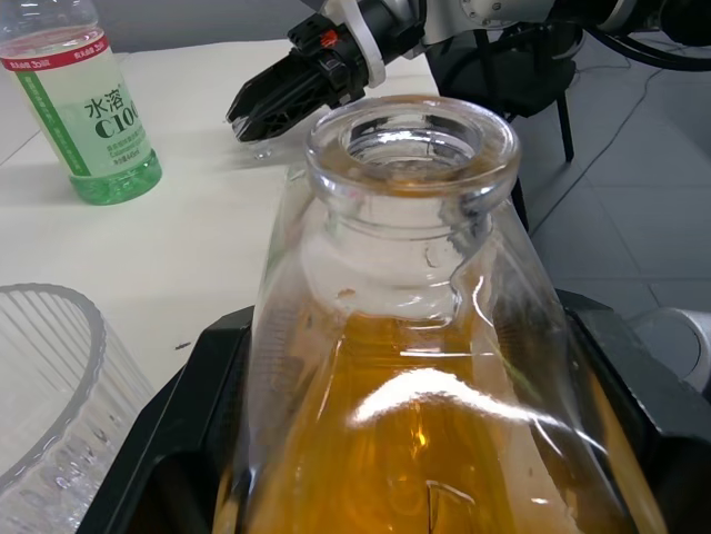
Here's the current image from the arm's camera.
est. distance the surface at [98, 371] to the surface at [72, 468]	20 mm.
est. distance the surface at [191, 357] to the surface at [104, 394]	35 mm.
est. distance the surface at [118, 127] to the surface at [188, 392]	290 mm.
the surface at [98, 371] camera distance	91 mm.
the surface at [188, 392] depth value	66 mm.
